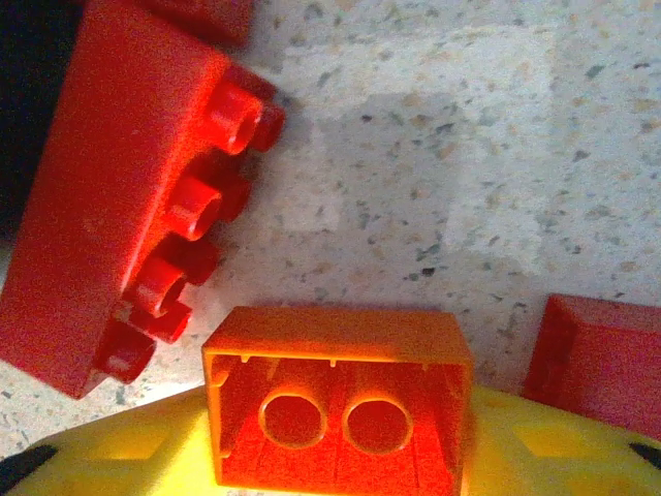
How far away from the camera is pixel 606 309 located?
8.0 centimetres

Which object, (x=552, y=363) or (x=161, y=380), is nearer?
(x=552, y=363)

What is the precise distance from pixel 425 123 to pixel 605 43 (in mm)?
35

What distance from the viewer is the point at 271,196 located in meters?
0.089

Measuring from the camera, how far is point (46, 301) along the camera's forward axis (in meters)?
0.070

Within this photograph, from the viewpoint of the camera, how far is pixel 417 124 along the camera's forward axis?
8.1 cm

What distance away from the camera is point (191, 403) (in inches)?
3.10

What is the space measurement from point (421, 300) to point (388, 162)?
3.1 centimetres

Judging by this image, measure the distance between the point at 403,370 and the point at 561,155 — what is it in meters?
0.053

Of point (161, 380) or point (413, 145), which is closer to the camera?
point (413, 145)

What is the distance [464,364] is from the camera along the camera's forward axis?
71mm

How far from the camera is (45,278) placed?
69mm

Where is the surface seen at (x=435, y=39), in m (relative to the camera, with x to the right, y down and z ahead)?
(0.020, -0.041, 0.077)

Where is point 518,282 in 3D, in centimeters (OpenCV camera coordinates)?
(4.0, 0.7, 8.7)

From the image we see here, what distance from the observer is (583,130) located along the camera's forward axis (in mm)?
78

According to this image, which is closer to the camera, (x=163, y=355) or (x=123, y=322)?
(x=123, y=322)
